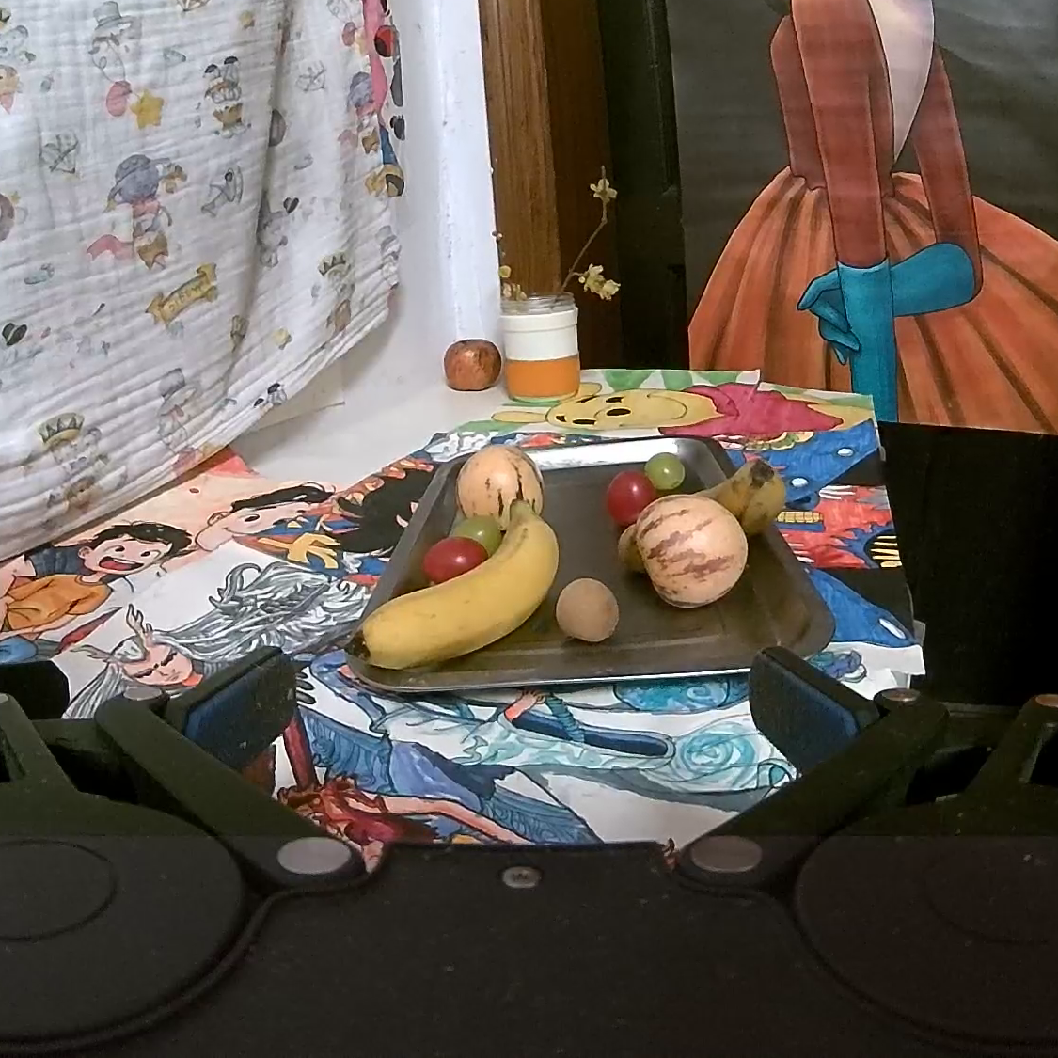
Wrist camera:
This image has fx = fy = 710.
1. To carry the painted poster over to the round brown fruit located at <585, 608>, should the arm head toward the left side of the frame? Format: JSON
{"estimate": "yes"}
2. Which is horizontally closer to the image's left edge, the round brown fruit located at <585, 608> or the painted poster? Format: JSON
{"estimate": "the round brown fruit"}
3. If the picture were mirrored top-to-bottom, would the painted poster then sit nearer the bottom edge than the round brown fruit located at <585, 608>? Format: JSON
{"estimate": "yes"}
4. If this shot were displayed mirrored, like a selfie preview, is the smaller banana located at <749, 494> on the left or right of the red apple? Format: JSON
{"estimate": "left"}
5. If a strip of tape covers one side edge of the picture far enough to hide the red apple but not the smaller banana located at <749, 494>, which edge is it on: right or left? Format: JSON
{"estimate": "left"}
